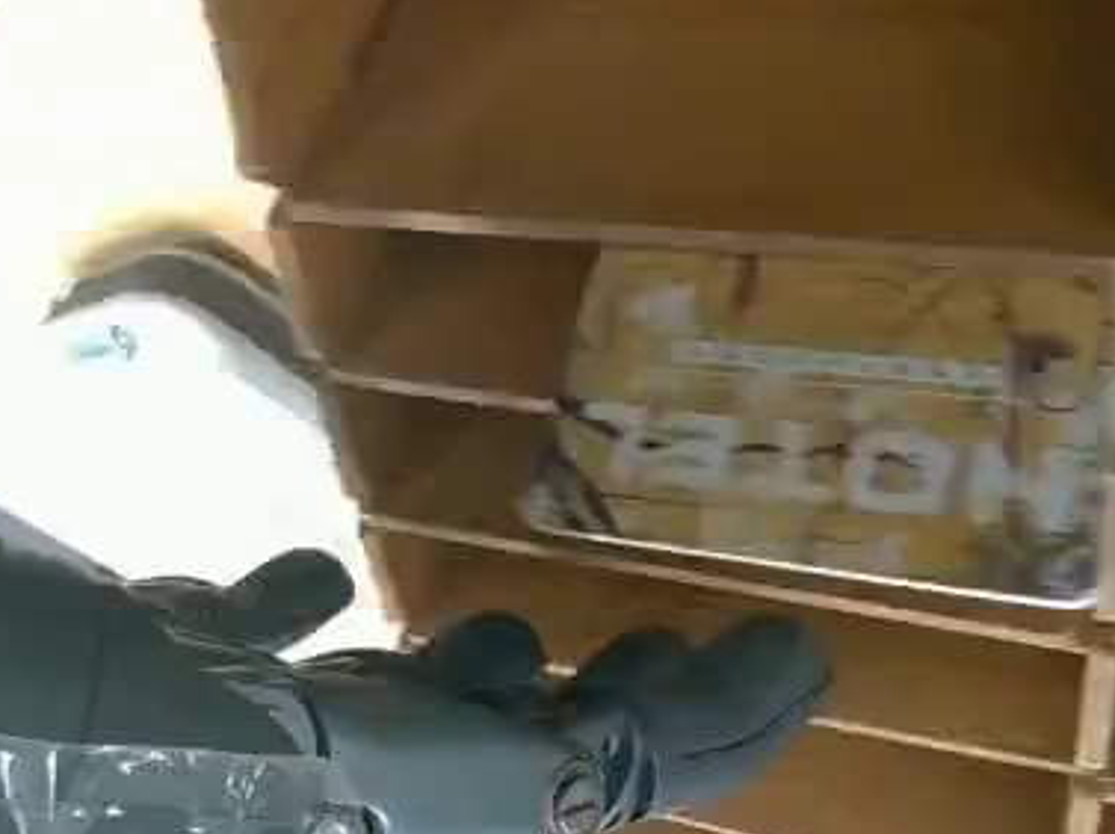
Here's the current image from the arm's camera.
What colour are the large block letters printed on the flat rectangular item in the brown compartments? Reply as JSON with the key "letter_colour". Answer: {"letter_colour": "white"}
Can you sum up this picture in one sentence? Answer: A dark grey robotic hand reaches in front of a brown unit with several compartments, where a yellowish printed item with large pale letters sits, beside a very bright area on the left.
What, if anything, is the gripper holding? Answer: Nothing visible
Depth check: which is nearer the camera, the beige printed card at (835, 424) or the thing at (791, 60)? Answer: The beige printed card.
